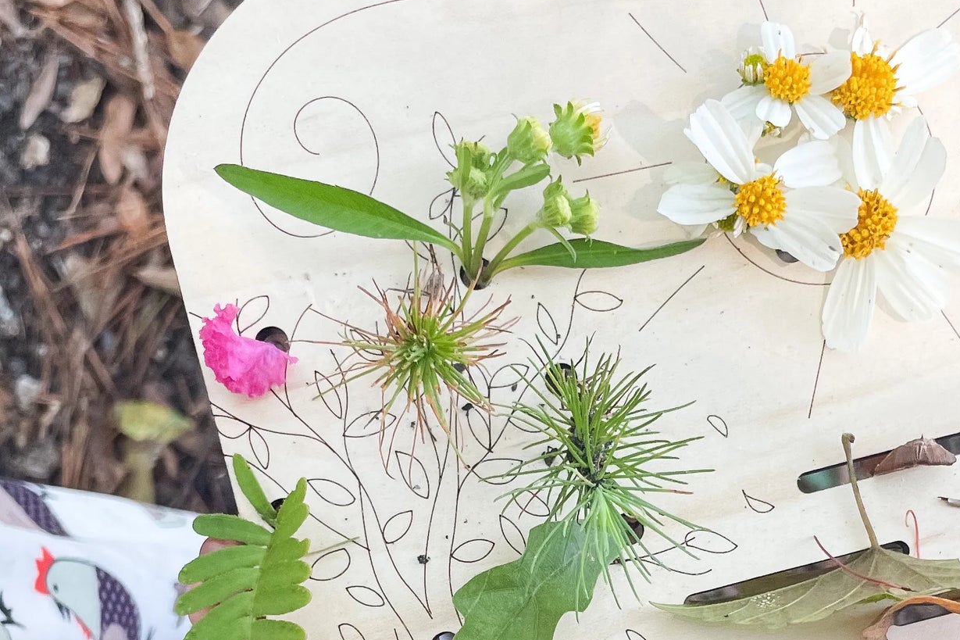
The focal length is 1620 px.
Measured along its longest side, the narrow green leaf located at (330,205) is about five centimetres.
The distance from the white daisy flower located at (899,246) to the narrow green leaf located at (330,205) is eleven centimetres.
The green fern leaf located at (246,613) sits twenty-nine centimetres from the camera.
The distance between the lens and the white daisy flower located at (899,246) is thirty-one centimetres.
